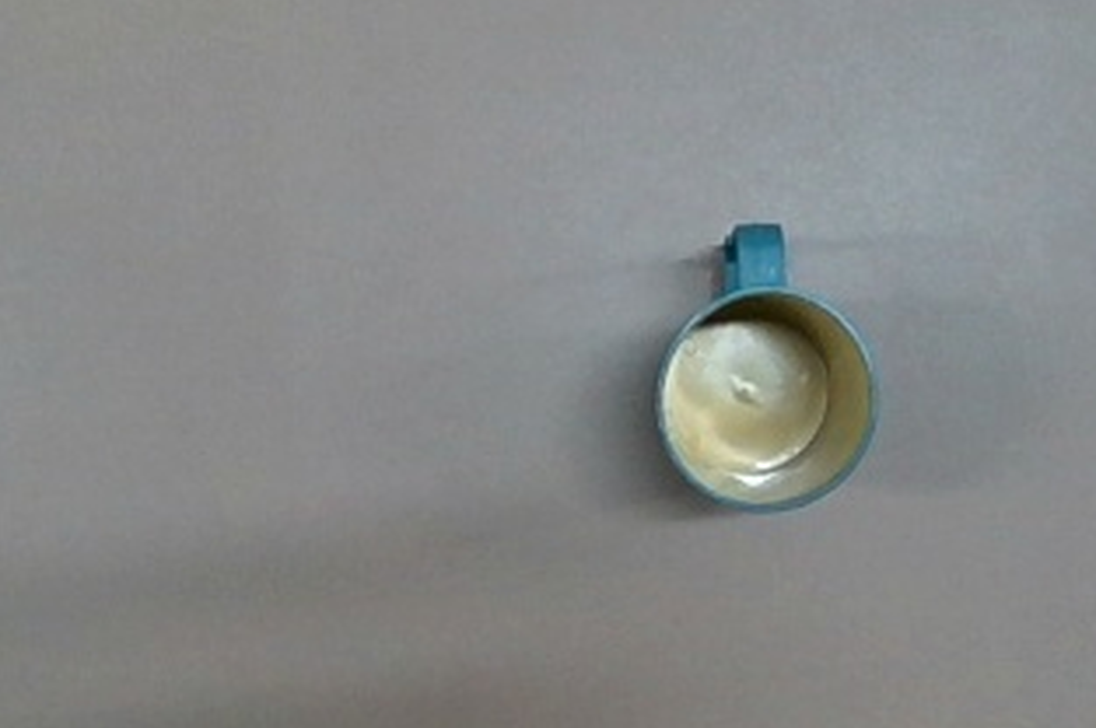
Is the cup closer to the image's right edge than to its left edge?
yes
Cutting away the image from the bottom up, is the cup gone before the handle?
yes
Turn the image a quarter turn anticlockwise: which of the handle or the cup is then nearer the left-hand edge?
the handle
